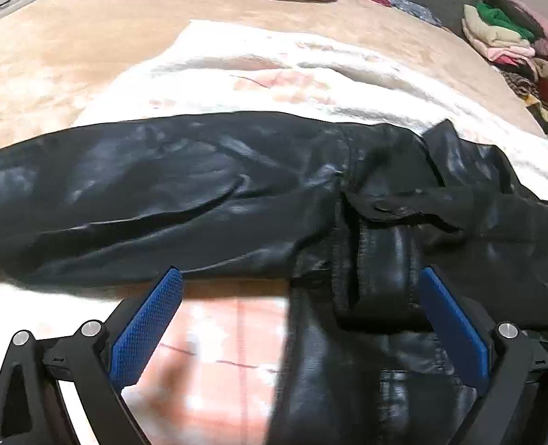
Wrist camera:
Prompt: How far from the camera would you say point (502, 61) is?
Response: 40.2 in.

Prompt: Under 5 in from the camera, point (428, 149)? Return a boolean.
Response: False

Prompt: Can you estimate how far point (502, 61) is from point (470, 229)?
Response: 62.9 in.

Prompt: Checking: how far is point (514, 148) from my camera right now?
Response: 17.0 in.

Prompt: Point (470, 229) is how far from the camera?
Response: 8.4 in.

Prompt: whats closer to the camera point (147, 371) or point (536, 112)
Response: Point (147, 371).

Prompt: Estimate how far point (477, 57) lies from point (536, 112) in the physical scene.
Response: 21.5 in.

